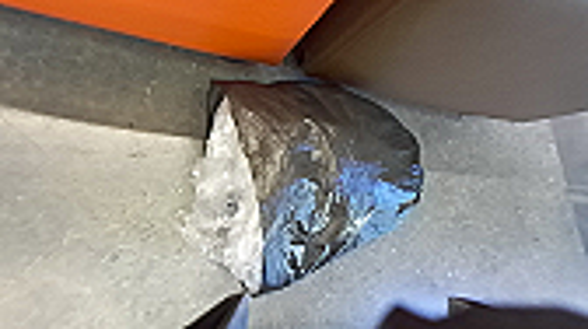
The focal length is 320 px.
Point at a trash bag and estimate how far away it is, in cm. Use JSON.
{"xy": [309, 173], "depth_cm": 39.4}
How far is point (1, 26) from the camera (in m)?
0.46
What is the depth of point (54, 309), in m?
0.45
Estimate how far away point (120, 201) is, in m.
0.50
